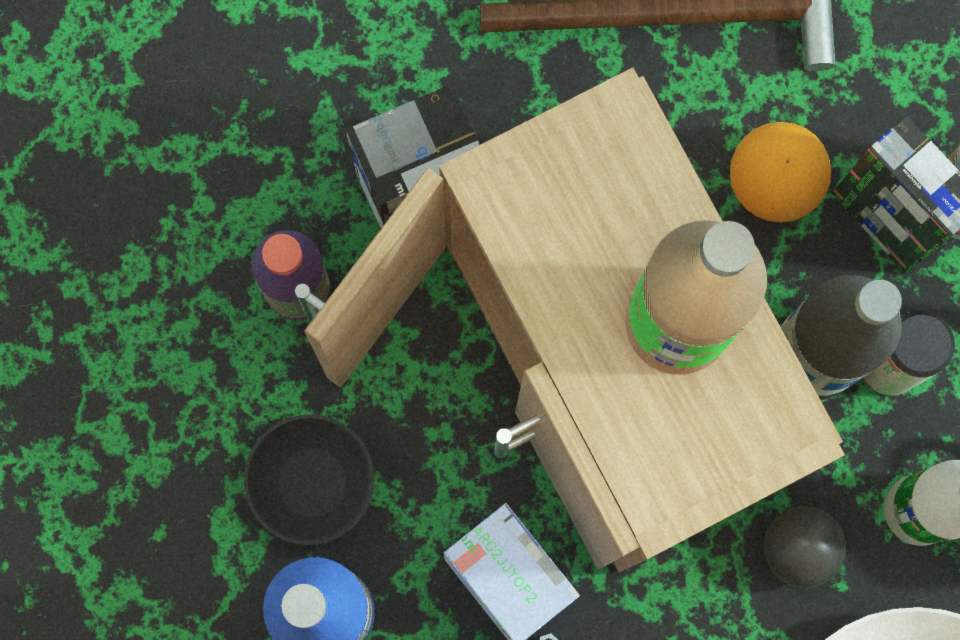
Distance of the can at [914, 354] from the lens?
1.73 m
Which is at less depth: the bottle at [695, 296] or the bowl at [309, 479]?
the bottle
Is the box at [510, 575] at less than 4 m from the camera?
yes
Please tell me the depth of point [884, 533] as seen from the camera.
1.84 m
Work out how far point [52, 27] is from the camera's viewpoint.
1.90 m
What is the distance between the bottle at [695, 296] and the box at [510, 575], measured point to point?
0.40 m
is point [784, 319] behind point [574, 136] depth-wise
yes
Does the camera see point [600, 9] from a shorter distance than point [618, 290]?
no
